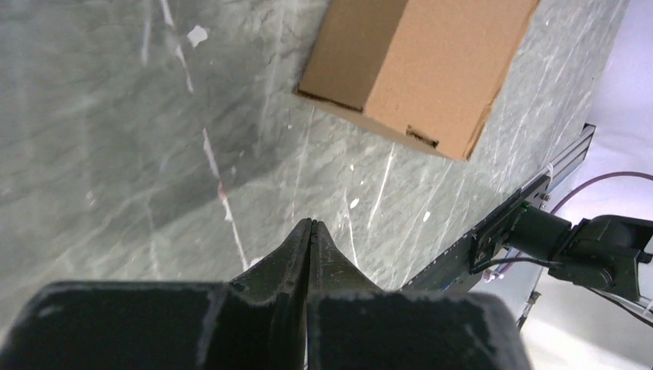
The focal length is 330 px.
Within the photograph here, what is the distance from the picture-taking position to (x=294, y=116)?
171 mm

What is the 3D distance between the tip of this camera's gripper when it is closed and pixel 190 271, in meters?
0.070

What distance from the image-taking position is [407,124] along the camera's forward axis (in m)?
0.148

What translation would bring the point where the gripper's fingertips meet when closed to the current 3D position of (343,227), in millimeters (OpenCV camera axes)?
(19, 10, 84)

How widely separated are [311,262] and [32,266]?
0.109 meters

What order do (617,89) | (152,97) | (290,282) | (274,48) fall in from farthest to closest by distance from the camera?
(617,89), (274,48), (152,97), (290,282)

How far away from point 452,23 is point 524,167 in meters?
0.354

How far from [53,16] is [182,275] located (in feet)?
0.382

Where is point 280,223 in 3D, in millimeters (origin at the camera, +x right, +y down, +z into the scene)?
(-26, 21, 194)

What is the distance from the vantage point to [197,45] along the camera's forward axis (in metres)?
0.129

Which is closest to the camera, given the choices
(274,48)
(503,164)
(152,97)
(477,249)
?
(152,97)

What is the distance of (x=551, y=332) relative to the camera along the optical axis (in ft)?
3.282

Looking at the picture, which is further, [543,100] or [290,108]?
[543,100]

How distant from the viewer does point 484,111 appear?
189 millimetres

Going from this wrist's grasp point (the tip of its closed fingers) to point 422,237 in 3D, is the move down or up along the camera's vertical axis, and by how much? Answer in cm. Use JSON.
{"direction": "down", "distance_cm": 3.0}

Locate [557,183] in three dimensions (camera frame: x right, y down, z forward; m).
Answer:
(0.400, -0.006, 0.567)

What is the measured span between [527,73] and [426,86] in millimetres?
247

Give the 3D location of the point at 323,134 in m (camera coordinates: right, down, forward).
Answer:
(-0.001, -0.030, 0.188)

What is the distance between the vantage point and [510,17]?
170 millimetres

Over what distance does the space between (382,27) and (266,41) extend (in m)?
0.051

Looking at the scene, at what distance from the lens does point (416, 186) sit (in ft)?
0.903

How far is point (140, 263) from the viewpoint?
0.149 m

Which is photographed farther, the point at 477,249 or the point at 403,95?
the point at 477,249

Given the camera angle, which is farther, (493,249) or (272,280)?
(493,249)

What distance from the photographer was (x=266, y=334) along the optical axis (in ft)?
0.163

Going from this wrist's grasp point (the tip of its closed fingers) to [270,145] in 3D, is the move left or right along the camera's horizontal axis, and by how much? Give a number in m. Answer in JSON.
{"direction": "left", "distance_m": 0.022}

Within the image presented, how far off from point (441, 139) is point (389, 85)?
0.053 m
